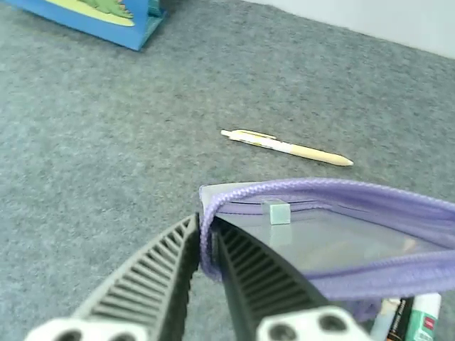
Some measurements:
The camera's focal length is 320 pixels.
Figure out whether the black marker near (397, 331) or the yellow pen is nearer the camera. The black marker
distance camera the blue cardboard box 382 millimeters
